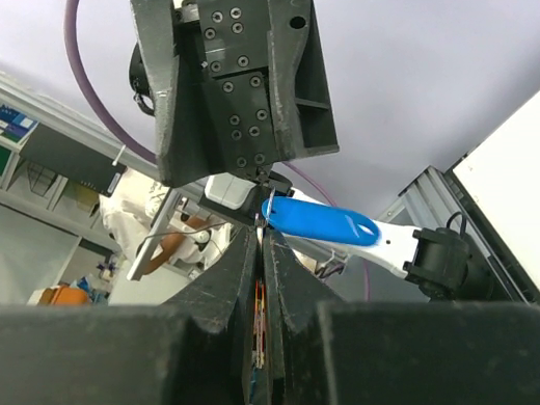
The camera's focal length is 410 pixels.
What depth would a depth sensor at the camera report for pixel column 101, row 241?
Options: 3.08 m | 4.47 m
3.08 m
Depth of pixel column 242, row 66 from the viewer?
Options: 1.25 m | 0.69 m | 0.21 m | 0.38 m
0.21 m
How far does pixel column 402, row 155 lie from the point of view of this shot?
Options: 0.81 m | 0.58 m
0.81 m
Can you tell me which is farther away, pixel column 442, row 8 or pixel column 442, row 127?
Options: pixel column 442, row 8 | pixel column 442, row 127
pixel column 442, row 127
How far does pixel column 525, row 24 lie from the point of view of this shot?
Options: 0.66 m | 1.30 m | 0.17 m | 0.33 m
0.66 m
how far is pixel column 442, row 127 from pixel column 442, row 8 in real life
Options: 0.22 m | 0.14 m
0.22 m
